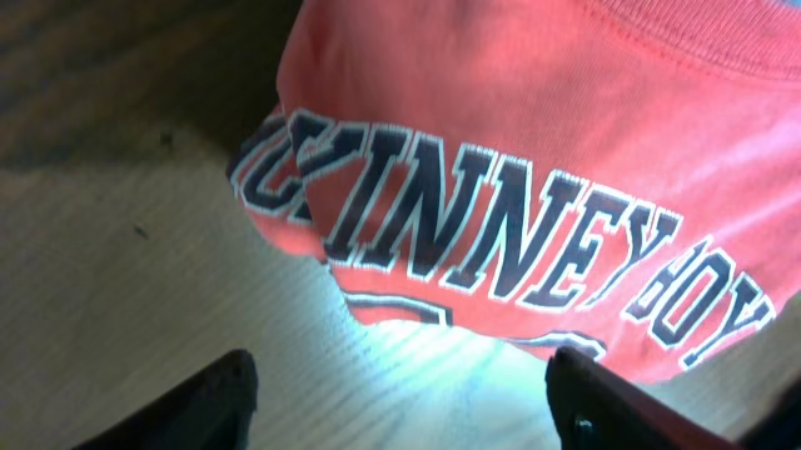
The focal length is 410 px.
In the tool frame, the up-or-down offset from the tool line to the T-shirt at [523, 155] is 40mm up.
The forward distance from the fingertips along the gripper's pointing direction to the T-shirt is 41mm.
The lateral shift required before the jaws line up with the T-shirt is 35mm to the right.
